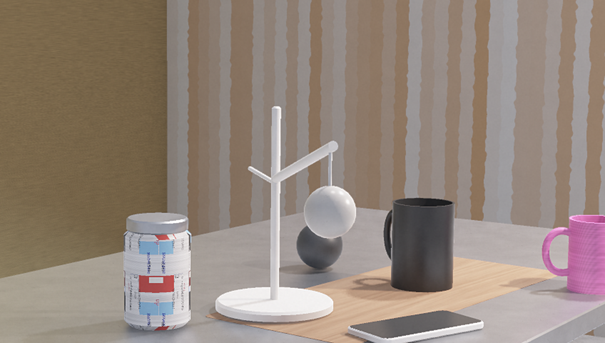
Prompt: Which lies at the greater depth: the mug at 581,254 or the phone at 415,327?
Options: the mug | the phone
Response: the mug

Prompt: The jar at 157,271 closer than the spot at 593,264?
Options: Yes | No
Response: Yes

Prompt: Which one's nearer, the spot at 12,294 or the spot at 54,140?
Options: the spot at 12,294 | the spot at 54,140
Response: the spot at 12,294

Prompt: Straight-line distance, the mug at 581,254 to the jar at 157,271?
Options: 0.33 meters | 1.02 meters | 0.58 meters
Response: 0.58 meters

Prompt: What is the distance between the camera and the spot at 275,288?
Options: 1.54 meters | 0.72 meters
Response: 1.54 meters

Prompt: In the actual world, the spot at 12,294 is how far from the spot at 593,264?
Options: 0.75 meters | 2.14 meters | 1.27 meters | 0.45 meters
Response: 0.75 meters

Prompt: Depth-wise, the spot at 509,310 or the spot at 264,121: which comes first?
Options: the spot at 509,310 | the spot at 264,121
Response: the spot at 509,310

